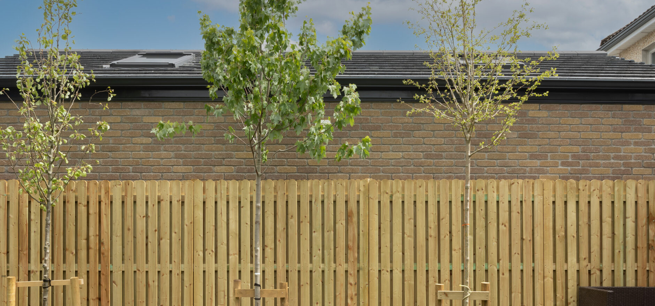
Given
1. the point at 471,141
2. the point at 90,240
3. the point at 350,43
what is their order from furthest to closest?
the point at 471,141 → the point at 90,240 → the point at 350,43

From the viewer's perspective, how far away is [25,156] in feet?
22.9

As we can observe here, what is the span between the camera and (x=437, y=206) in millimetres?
6010

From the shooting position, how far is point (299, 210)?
601cm

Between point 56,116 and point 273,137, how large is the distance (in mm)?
2110

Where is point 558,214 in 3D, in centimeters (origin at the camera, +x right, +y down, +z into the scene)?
(237, 63, 599)

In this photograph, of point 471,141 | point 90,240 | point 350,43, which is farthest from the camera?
point 471,141

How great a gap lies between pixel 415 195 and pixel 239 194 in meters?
1.79

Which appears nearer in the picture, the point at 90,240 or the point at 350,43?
the point at 350,43

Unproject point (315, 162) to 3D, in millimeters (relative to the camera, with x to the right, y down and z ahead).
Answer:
(-143, 107, 6764)

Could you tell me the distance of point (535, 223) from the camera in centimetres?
597

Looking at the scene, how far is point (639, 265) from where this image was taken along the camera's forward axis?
19.7 ft

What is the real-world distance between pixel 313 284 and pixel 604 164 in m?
3.75

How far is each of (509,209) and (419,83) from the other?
1872 mm

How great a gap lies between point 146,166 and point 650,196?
18.0 ft

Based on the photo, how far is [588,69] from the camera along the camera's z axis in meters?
7.80

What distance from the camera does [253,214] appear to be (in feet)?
19.6

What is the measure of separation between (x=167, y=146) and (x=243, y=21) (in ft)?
7.70

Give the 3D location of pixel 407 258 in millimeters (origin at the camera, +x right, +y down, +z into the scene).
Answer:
(809, 1070, 5915)

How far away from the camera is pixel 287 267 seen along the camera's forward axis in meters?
5.91

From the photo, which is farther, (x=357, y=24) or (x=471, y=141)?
(x=471, y=141)

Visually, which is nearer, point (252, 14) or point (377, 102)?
point (252, 14)

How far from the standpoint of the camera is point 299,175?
677 centimetres
